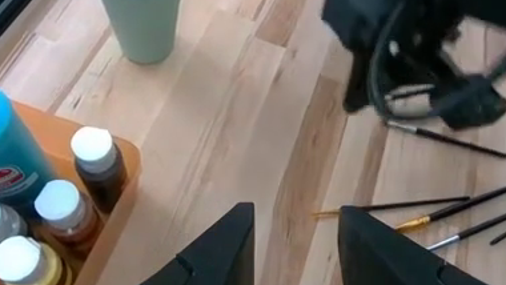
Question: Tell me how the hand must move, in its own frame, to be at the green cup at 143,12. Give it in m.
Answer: left: 0.112; up: 0.046; forward: 0.296

